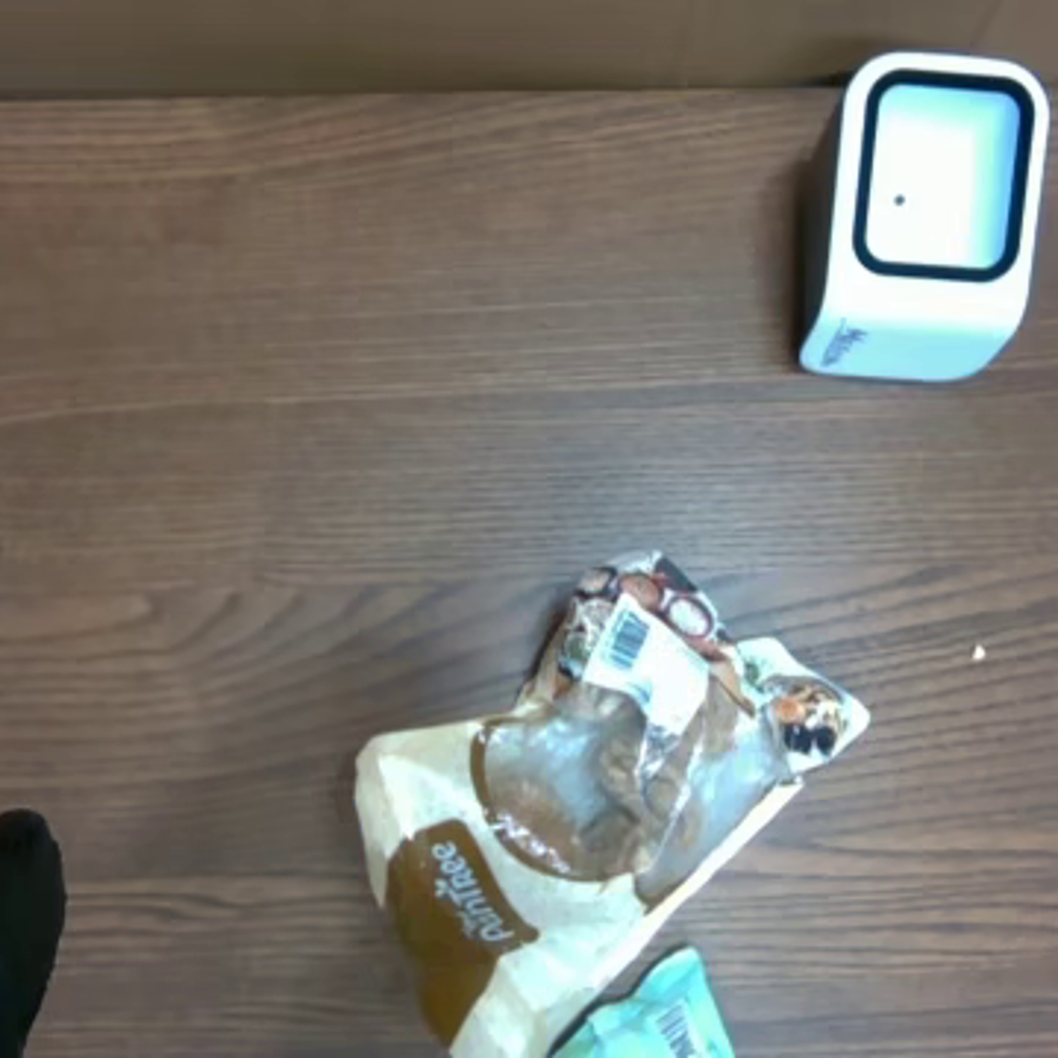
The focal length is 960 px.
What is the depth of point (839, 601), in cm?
44.2
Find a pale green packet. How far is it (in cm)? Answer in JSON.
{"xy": [674, 985], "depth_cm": 39.1}
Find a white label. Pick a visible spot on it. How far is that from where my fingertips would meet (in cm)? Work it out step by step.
Where the fingertips would meet: at (541, 871), depth ≈ 9.5 cm
White label: at (642, 662), depth ≈ 38.3 cm
Ahead = object depth - fingertip depth = 38.3 - 9.5 = 28.8 cm
Right of the fingertips ≈ 3.7 cm
Down from the fingertips ≈ 1.8 cm
Straight-line distance = √(ahead² + right² + down²) = √(28.8² + 3.7² + 1.8²) = 29.1 cm
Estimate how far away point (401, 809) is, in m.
0.37
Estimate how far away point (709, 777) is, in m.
0.41
